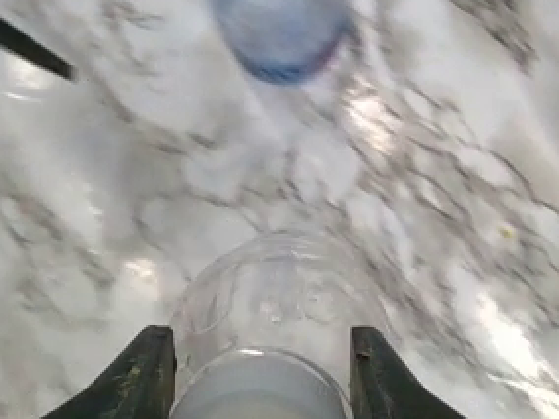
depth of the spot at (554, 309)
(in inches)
~16.2 in.
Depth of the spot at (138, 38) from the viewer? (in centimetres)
~45.0 cm.
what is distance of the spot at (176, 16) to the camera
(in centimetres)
~44.8 cm.
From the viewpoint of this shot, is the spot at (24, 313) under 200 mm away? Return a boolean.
False
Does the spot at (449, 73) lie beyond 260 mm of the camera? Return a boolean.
True
